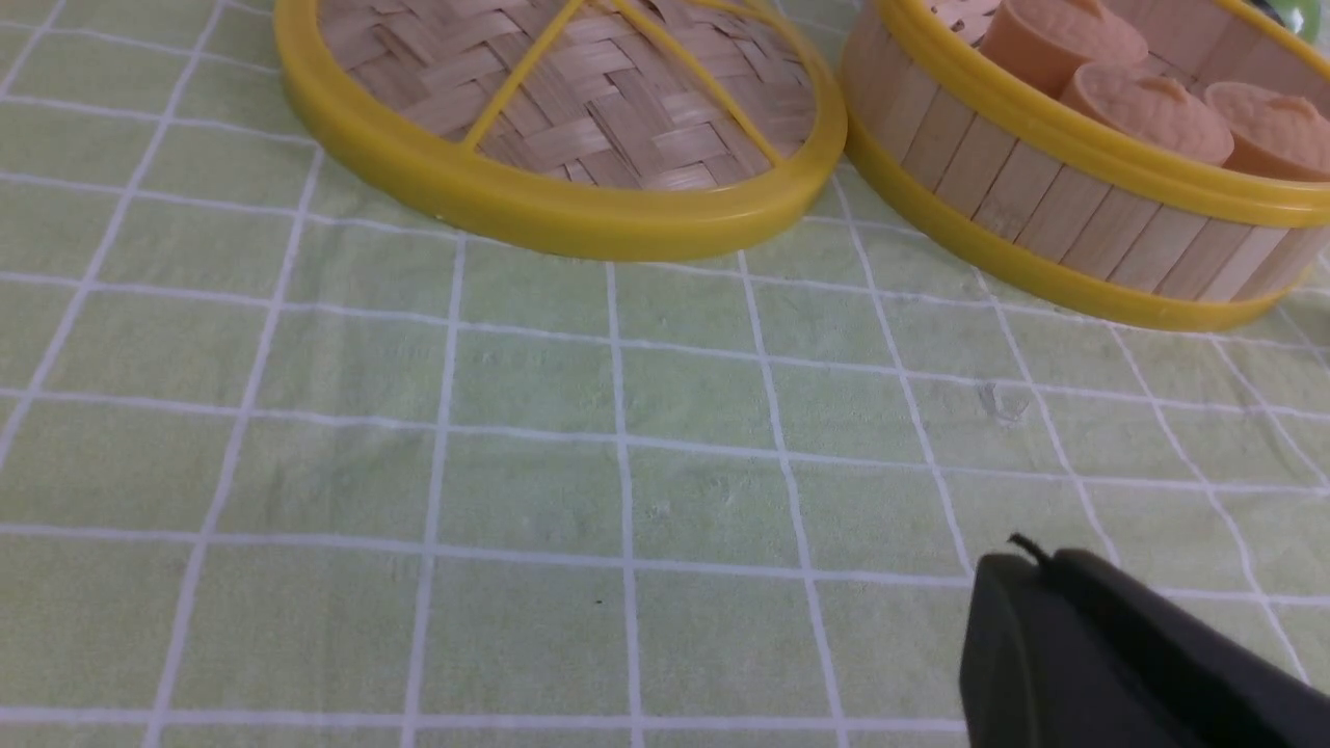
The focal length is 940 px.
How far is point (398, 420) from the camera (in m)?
0.244
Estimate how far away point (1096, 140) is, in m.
0.312
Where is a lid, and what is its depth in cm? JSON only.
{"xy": [658, 100], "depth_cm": 33.0}
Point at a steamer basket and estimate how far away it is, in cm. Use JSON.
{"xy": [597, 128], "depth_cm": 31.5}
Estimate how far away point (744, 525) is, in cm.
25.0
